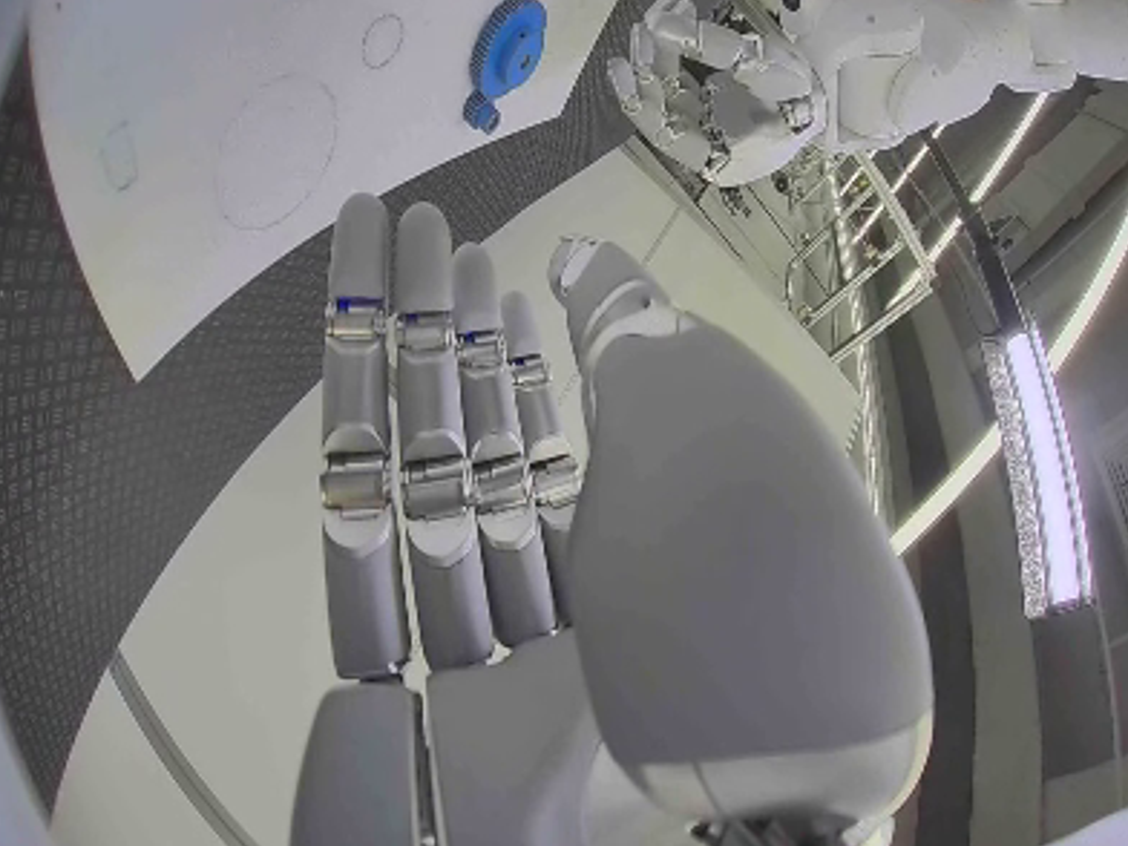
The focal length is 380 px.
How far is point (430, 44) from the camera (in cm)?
15.7
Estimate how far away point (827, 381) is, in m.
1.205
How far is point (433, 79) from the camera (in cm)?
17.7
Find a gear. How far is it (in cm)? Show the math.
Position in the image: (513, 38)
Edge pixels: (486, 93), (532, 1)
Size in the image = √((532 - 486)² + (93 - 1)²) = 103 px
Actual size ≈ 5.6 cm
Depth = focal length · actual size / size in the image = 380 · 5.6 / 103 = 20.7 cm
